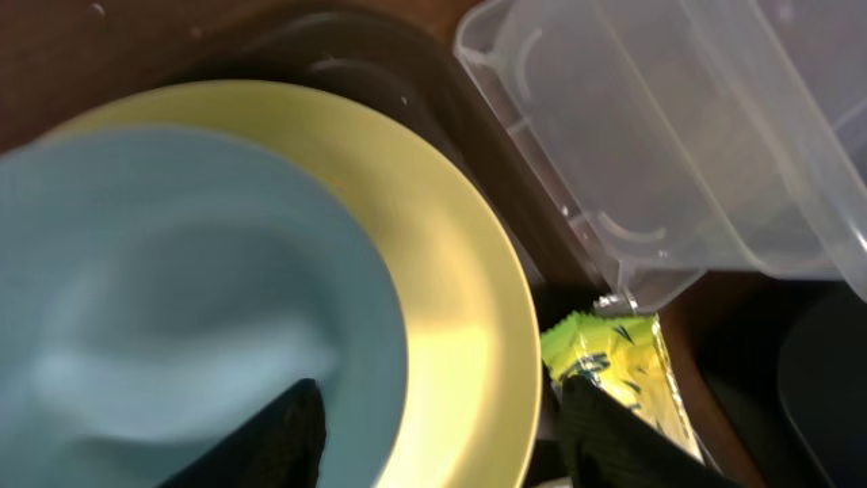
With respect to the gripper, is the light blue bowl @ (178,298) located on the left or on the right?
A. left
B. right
A.

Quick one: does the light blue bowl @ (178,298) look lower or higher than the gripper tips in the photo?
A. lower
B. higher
B.

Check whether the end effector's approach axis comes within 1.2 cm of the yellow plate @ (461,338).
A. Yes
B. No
B.

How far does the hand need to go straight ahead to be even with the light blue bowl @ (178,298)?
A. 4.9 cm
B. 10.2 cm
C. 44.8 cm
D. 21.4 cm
A.

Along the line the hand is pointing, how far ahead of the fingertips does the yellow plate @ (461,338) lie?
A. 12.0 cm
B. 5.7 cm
B.

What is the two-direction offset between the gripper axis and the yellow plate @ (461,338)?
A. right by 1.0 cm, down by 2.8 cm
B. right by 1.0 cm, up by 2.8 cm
A.

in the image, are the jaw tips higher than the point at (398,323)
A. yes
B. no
B.

